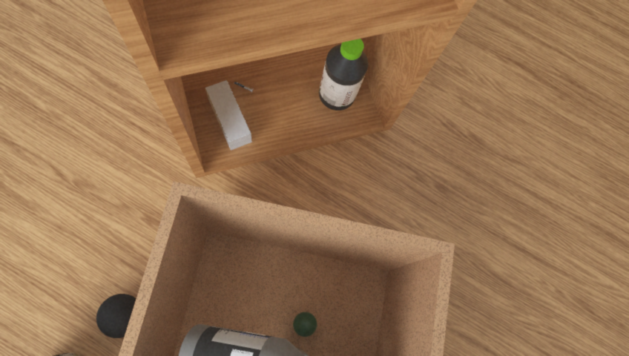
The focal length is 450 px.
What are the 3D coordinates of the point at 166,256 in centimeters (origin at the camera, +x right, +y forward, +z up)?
(-14.9, 44.9, -7.9)

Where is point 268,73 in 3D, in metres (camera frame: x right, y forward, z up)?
(-0.076, 0.732, 0.172)

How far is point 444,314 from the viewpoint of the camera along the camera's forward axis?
1.465 ft

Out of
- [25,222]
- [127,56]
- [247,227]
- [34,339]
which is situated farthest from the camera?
[127,56]

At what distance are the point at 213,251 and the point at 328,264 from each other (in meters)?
0.17

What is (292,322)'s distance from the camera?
63.6 centimetres

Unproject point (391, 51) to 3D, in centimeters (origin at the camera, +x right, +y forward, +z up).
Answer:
(10.7, 62.1, 17.6)

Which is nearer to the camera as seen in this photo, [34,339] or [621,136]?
[34,339]

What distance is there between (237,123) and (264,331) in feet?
0.99

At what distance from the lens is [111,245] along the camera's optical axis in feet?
2.11

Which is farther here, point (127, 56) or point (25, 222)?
point (127, 56)

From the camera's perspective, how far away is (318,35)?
0.42 m

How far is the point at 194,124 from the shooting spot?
0.69 m

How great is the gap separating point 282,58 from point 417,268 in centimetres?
41.2

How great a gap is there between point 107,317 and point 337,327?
308 mm

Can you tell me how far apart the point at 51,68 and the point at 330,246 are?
20.96 inches

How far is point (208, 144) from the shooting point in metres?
0.69

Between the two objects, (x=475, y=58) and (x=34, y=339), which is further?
(x=475, y=58)

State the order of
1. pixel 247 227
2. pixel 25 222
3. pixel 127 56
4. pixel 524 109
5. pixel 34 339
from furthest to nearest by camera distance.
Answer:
pixel 524 109 > pixel 127 56 > pixel 25 222 > pixel 34 339 > pixel 247 227

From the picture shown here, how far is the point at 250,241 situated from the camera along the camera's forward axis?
66.3 cm

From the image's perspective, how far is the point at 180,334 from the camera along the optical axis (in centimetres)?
61.7

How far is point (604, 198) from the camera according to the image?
2.449 feet

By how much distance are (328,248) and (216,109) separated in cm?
26.8
